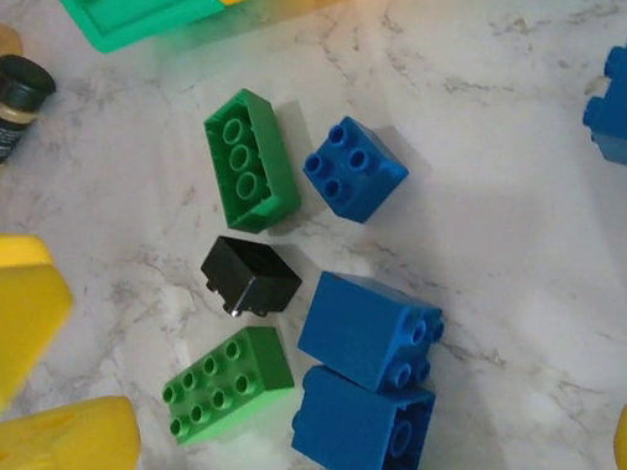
1. Is it untrue that the green lego at [243, 375] is not right of the square blue brick at [367, 437]?
no
2. Poking the green lego at [243, 375] so it drifts toward the square blue brick at [367, 437]: left or right side, as the camera sees it?
left
